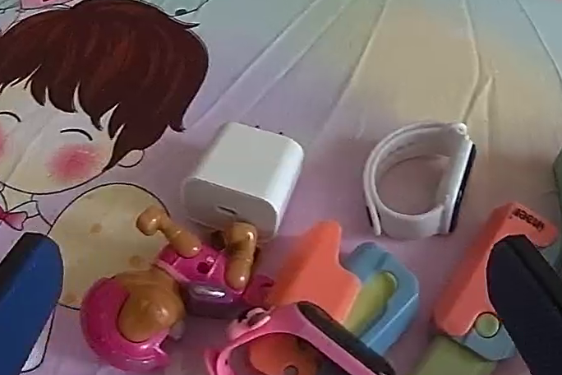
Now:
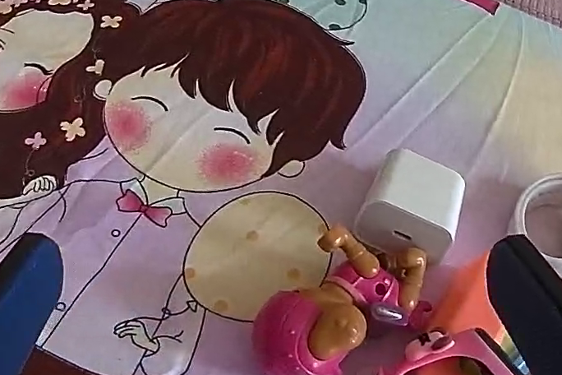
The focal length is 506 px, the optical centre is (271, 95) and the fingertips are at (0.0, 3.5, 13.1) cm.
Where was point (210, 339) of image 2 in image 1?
[61, 330]
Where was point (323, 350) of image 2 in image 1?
[133, 333]
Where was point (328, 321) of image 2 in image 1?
[132, 304]
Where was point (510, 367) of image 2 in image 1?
[345, 342]
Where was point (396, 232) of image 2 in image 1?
[220, 207]
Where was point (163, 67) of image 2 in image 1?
[17, 81]
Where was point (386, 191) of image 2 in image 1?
[202, 167]
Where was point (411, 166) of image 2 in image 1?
[234, 139]
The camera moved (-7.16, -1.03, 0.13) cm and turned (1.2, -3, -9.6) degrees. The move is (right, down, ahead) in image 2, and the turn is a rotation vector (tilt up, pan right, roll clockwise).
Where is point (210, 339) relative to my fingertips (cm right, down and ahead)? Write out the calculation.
In image 1: (61, 330)
Lens distortion: too large to triangulate
Estimated depth ≈ 18.8 cm
Right of the camera ≈ -2.5 cm
Down from the camera ≈ 9.9 cm
Offset = (right, down, depth) - fingertips = (-2.5, 9.9, 18.8) - (0.0, 3.5, 13.1) = (-2.5, 6.4, 5.7) cm
Would the fingertips close on that exact spot? no
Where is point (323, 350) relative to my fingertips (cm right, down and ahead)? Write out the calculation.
In image 1: (133, 333)
Lens distortion: too large to triangulate
Estimated depth ≈ 15.8 cm
Right of the camera ≈ 1.8 cm
Down from the camera ≈ 8.8 cm
Offset = (right, down, depth) - fingertips = (1.8, 8.8, 15.8) - (0.0, 3.5, 13.1) = (1.8, 5.3, 2.7) cm
Would the fingertips close on that exact spot? no
